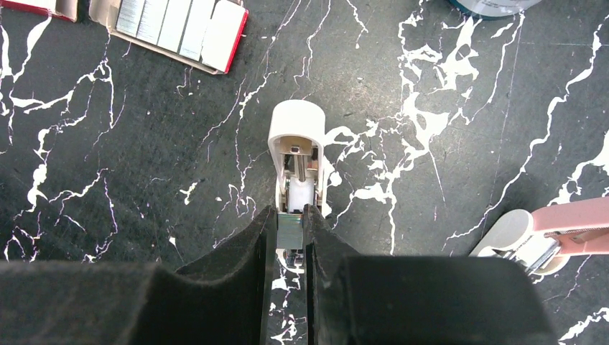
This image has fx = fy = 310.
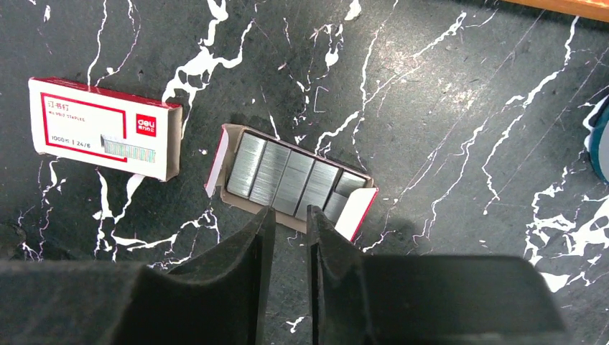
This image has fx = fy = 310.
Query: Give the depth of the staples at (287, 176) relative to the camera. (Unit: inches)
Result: approx. 6.3 inches
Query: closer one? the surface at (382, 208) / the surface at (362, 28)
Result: the surface at (362, 28)
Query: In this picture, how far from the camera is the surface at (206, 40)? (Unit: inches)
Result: approx. 5.8 inches
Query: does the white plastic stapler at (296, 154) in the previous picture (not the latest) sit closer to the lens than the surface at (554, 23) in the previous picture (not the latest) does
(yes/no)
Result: yes
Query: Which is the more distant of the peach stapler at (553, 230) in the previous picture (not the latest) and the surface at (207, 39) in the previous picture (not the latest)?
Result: the surface at (207, 39) in the previous picture (not the latest)
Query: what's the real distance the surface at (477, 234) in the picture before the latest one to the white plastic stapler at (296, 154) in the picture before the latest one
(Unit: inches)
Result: approx. 5.1 inches
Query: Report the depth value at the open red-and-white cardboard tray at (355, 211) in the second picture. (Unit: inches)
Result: approx. 6.1 inches
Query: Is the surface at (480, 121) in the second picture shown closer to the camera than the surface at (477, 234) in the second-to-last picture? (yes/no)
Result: yes
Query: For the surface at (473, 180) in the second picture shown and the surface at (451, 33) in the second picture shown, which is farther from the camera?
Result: the surface at (473, 180) in the second picture shown
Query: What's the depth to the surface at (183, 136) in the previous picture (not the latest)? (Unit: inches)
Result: approx. 7.5 inches
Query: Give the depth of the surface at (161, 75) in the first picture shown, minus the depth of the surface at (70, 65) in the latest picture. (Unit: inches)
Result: 1.1 inches
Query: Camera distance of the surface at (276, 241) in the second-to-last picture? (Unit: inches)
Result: approx. 5.9 inches
